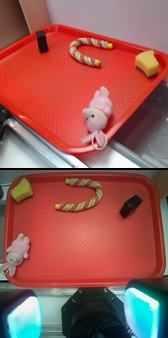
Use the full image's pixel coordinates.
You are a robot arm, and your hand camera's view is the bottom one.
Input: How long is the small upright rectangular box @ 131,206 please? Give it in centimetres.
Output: 5.8cm.
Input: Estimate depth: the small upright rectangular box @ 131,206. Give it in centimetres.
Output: 26.1cm.
